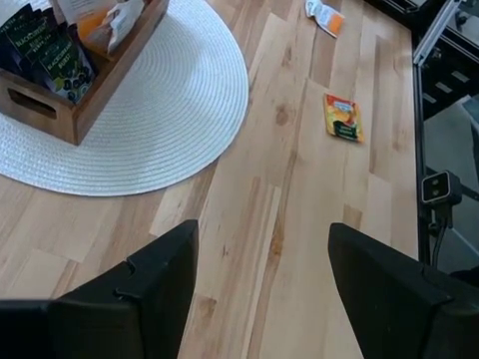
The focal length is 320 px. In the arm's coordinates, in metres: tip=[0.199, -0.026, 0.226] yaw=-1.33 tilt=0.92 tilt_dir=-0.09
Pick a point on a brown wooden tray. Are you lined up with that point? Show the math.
Brown wooden tray: pixel (25, 101)
Going straight down, the gripper lands at: (155, 315)
Error right in the image ≈ -0.145 m
Error up in the image ≈ 0.165 m
Image right, in the arm's axes = (cos(yaw), sin(yaw)) = (cos(-1.33), sin(-1.33)) = (0.238, -0.971)
Image up, in the arm's axes = (-sin(yaw), cos(yaw)) = (0.971, 0.238)
Move = error right * image right + error up * image up = -0.145 * (0.238, -0.971) + 0.165 * (0.971, 0.238) = (0.126, 0.180) m
Goal = tip + move = (0.199, -0.026) + (0.126, 0.180) = (0.325, 0.154) m
Length of the move = sqrt(0.126^2 + 0.180^2) = 0.220 m
Lined up (within 0.02 m)? 0.220 >= 0.02, so no
